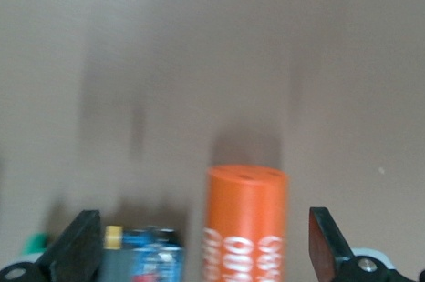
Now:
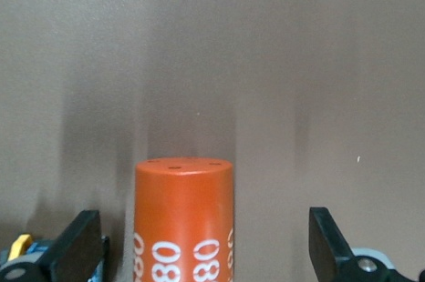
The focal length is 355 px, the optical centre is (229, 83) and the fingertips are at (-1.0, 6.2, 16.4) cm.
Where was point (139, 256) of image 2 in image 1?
[214, 248]
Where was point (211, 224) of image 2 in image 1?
[272, 223]
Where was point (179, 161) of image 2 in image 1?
[243, 169]
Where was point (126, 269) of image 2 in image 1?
[193, 258]
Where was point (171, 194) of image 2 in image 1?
[243, 198]
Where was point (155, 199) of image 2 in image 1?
[227, 201]
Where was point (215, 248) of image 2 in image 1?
[275, 243]
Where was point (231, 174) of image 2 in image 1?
[286, 183]
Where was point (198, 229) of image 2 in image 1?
[263, 227]
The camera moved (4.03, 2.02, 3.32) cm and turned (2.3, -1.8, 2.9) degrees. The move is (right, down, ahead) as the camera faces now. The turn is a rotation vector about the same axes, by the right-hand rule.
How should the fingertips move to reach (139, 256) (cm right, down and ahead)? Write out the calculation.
In image 1: (214, 248)
Lens distortion: small
With the camera's turn undone = (214, 248) rotated by (-2.3, 1.8, -2.9) degrees = (234, 266)
Shift in x = 234 - 139 = 95 px
Pixels from centre = 234 - 229 = 5 px
Depth = (focal length * move right - pixels from centre * move ahead) / shift = (355 * 4.03 - 5 * 3.32) / 95 = (1430.65 - 16.6) / 95 = 1414.05 / 95 = 14.9 cm
Right of the camera = (x - centre x) * depth / focal length = (139 - 229) * 14.9 / 355 = -3.8 cm
Down from the camera = (y - centre y) * depth / focal length = (256 - 83) * 14.9 / 355 = 7.3 cm
From the fingertips = (right, down, depth) - fingertips = (-3.8, 7.3, 14.9) - (-1.0, 6.2, 16.4) = (-2.8, 1.1, -1.5) cm
Would the fingertips close on that exact spot? maybe
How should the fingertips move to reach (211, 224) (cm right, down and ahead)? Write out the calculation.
In image 1: (272, 223)
Lens distortion: small
With the camera's turn undone = (272, 223) rotated by (-2.3, 1.8, -2.9) degrees = (292, 238)
Shift in x = 292 - 211 = 81 px
Pixels from centre = 292 - 229 = 63 px
Depth = (focal length * move right - pixels from centre * move ahead) / shift = (355 * 4.03 - 63 * 3.32) / 81 = (1430.65 - 209.16) / 81 = 1221.49 / 81 = 15.1 cm
Right of the camera = (x - centre x) * depth / focal length = (211 - 229) * 15.1 / 355 = -0.8 cm
Down from the camera = (y - centre y) * depth / focal length = (224 - 83) * 15.1 / 355 = 6.0 cm
From the fingertips = (right, down, depth) - fingertips = (-0.8, 6.0, 15.1) - (-1.0, 6.2, 16.4) = (0.2, -0.2, -1.3) cm
Would the fingertips close on that exact spot? yes
